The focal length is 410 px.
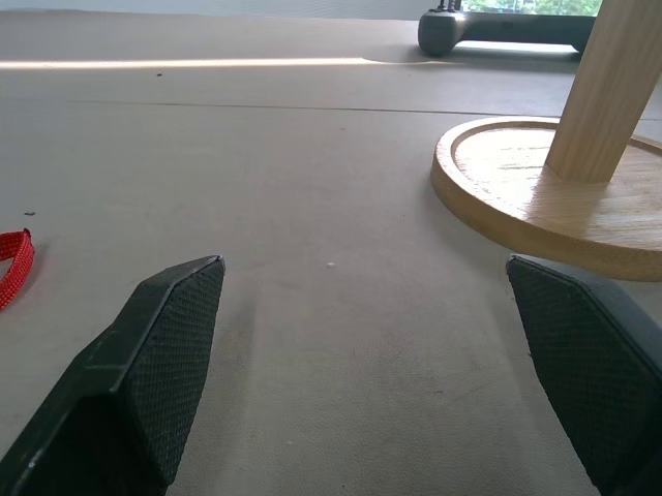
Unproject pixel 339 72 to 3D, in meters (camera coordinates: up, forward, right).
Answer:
(0.151, 0.349, 0.008)

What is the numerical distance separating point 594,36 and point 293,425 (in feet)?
0.605

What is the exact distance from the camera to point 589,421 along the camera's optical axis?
0.069 metres

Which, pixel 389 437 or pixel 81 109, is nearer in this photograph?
pixel 389 437

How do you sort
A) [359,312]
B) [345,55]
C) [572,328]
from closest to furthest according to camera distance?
[572,328] < [359,312] < [345,55]

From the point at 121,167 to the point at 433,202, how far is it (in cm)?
15.0

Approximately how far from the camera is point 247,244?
154 mm

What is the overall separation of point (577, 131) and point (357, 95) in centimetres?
15.8

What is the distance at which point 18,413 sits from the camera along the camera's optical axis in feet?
0.328

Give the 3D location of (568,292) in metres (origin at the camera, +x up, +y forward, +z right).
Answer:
(-0.008, 0.075, 0.045)

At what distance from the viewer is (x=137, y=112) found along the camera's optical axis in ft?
0.848

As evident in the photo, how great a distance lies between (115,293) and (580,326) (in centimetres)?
12.9

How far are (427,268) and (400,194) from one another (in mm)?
53

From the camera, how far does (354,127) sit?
0.247 m

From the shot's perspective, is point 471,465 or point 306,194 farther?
point 306,194

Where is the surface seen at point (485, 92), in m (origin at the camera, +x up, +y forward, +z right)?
(0.119, 0.306, 0.118)

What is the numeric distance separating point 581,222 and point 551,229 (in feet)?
0.058

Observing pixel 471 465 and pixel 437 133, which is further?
pixel 437 133

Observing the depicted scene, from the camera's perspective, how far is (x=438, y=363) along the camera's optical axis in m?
0.114

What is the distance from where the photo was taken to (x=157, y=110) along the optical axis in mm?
263

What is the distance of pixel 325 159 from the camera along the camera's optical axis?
0.211m

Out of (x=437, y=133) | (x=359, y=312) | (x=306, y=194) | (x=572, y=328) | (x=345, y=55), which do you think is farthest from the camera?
(x=345, y=55)

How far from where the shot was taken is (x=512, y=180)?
181 mm
